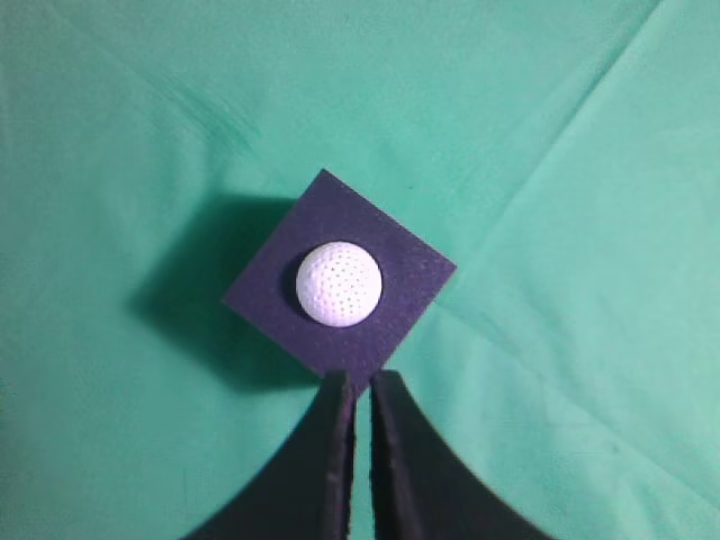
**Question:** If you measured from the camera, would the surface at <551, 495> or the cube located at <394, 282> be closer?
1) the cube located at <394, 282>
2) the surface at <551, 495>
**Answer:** 1

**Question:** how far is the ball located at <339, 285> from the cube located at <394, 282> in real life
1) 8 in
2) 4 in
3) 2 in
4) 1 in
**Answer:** 4

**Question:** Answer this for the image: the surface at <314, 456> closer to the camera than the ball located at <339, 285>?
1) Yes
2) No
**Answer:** 1

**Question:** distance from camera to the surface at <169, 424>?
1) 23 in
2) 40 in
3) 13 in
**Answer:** 3

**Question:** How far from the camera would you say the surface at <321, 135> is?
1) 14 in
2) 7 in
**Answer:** 1

